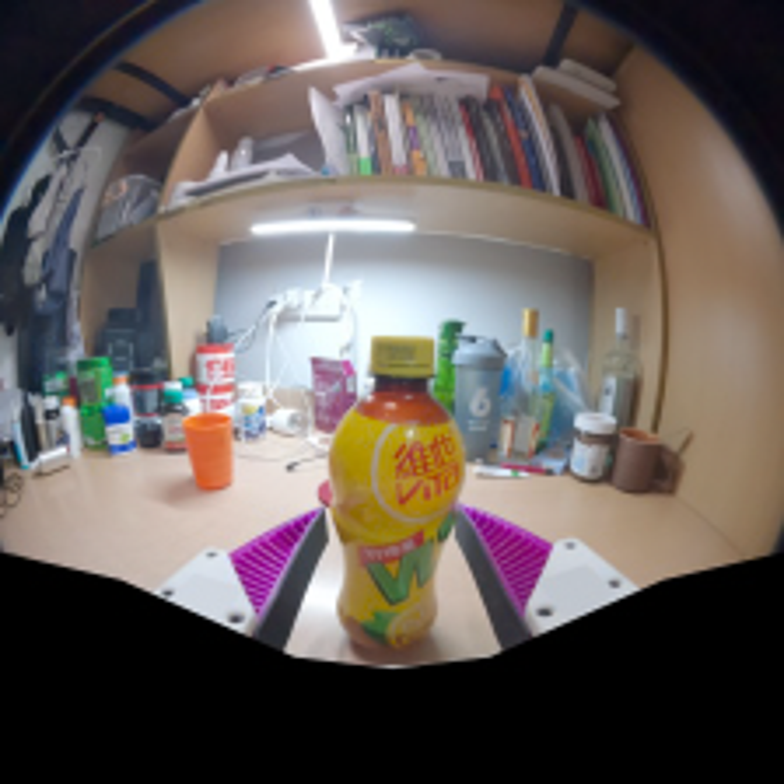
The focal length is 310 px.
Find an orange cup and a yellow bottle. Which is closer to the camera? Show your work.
Orange cup: at (211, 449), depth ≈ 34.2 cm
Yellow bottle: at (393, 519), depth ≈ 12.1 cm
Comparison: 12.1 < 34.2
Closer: yellow bottle
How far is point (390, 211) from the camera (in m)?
0.51
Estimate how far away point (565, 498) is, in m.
0.38
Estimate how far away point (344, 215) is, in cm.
46.2
